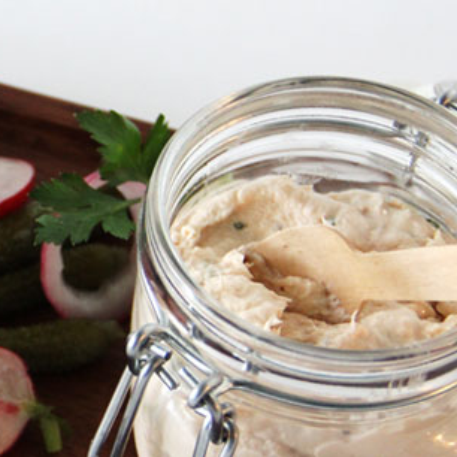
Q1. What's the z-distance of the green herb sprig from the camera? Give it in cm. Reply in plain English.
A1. It's about 44.8 centimetres away.

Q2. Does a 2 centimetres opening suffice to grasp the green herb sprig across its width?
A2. No.

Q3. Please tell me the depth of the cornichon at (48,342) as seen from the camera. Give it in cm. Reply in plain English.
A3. The cornichon at (48,342) sits about 43.8 centimetres away.

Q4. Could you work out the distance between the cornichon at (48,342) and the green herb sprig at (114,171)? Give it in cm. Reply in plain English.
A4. 5.1 centimetres

